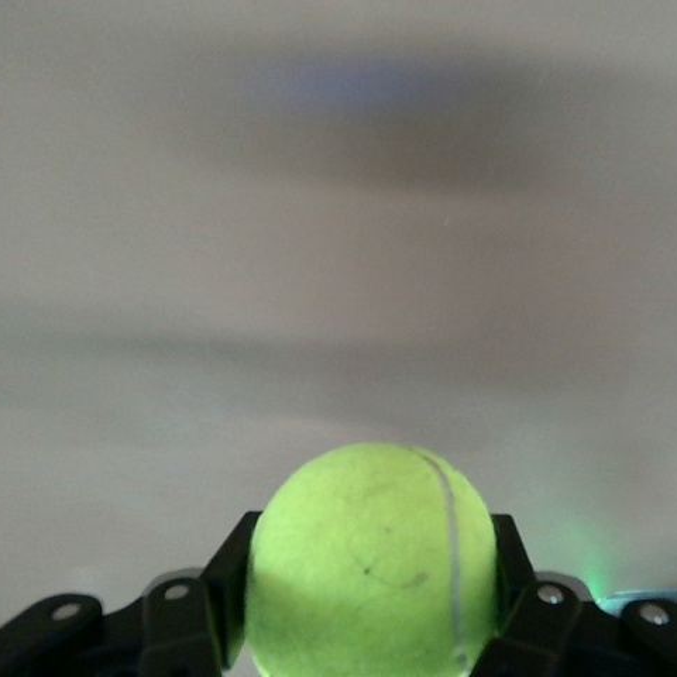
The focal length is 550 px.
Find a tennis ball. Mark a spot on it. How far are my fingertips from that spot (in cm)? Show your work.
Where the fingertips would meet: pixel (382, 539), depth ≈ 16.4 cm
Tennis ball: pixel (373, 584), depth ≈ 11.4 cm
Ahead = object depth − fingertip depth = 11.4 − 16.4 = -5.0 cm
Right of the fingertips ≈ 0.1 cm
Down from the fingertips ≈ -0.9 cm
Straight-line distance = √(ahead² + right² + down²) = √((-5.0)² + 0.1² + (-0.9)²) = 5.1 cm
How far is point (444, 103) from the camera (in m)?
0.15
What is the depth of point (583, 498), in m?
0.30
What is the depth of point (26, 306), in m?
0.17
